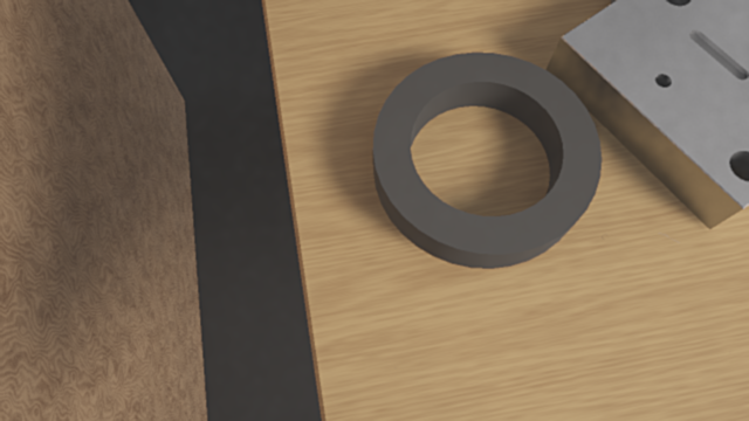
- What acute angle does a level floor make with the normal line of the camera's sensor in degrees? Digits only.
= 68
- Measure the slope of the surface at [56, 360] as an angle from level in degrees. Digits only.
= 90
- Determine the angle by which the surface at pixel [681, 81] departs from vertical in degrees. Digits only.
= 90
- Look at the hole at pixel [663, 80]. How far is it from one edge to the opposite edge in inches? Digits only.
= 0.3
